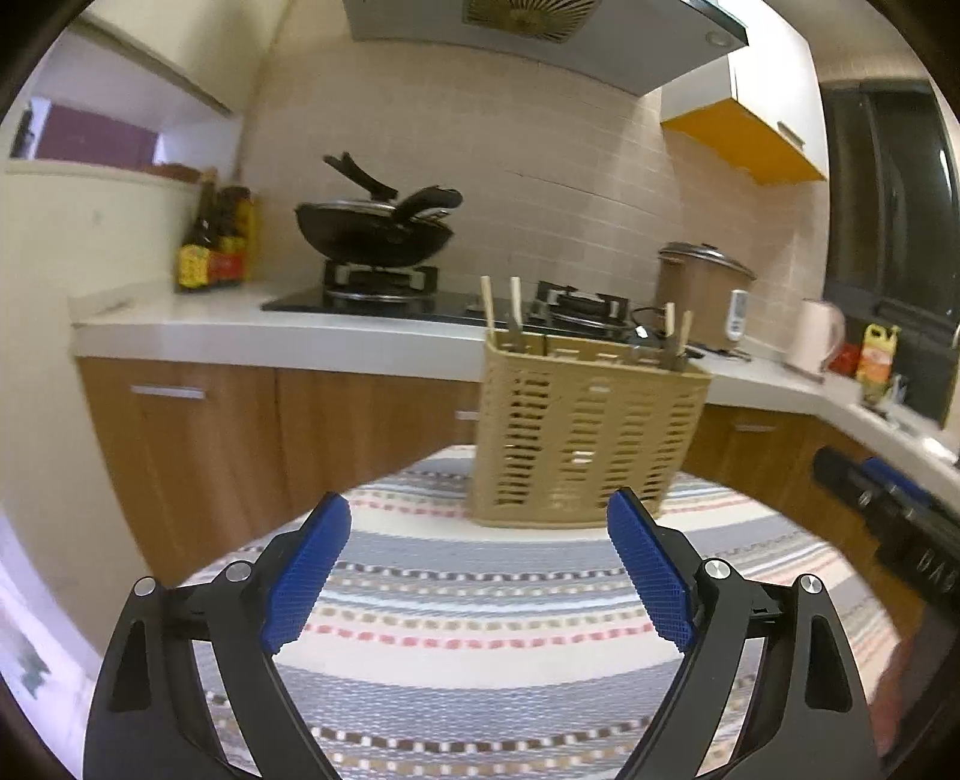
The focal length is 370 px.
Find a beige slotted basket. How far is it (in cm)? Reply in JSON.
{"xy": [575, 423], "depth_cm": 25.9}
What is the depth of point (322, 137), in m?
0.741
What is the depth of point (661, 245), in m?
1.003
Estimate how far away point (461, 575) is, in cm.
23.9
